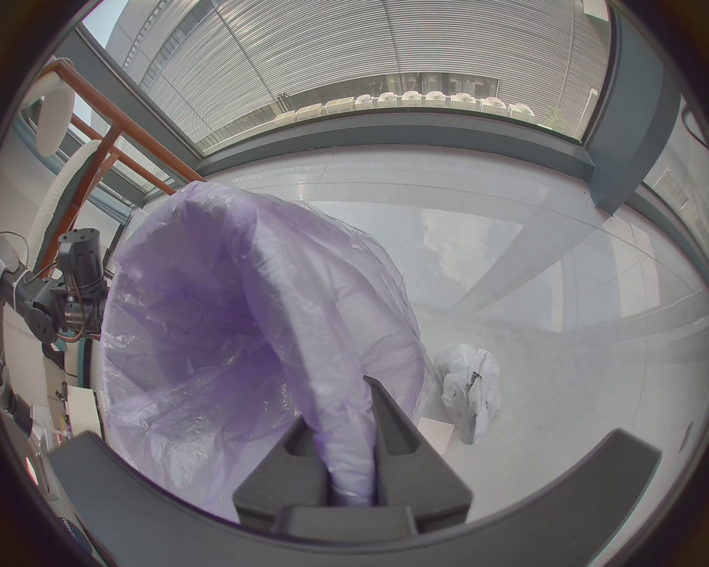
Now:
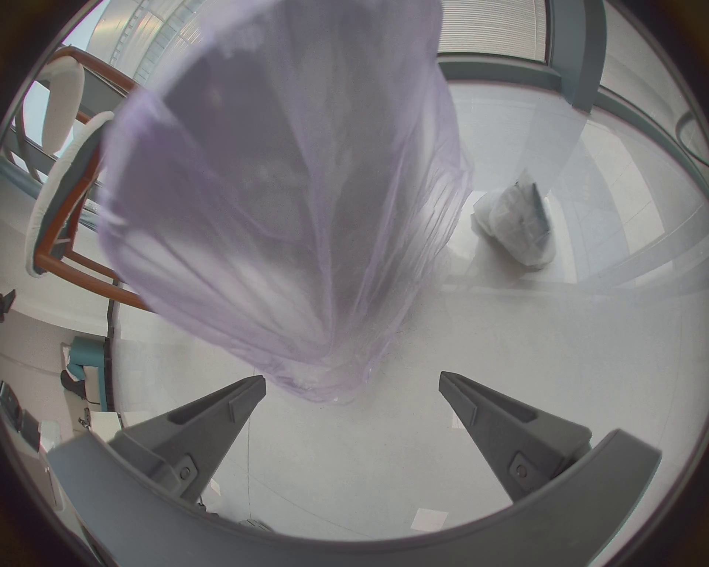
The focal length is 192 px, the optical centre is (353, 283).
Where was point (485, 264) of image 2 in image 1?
[431, 404]
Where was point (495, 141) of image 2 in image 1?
[493, 260]
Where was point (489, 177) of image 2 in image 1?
[469, 312]
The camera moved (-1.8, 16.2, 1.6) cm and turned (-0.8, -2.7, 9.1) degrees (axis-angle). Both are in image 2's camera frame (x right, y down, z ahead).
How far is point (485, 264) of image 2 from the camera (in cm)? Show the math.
Same point in image 1: (431, 404)
Lens distortion: too large to triangulate
Estimated depth ≈ 20.1 cm
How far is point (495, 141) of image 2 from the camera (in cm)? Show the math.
Same point in image 1: (493, 260)
Lens distortion: too large to triangulate
Estimated depth ≈ 22.4 cm
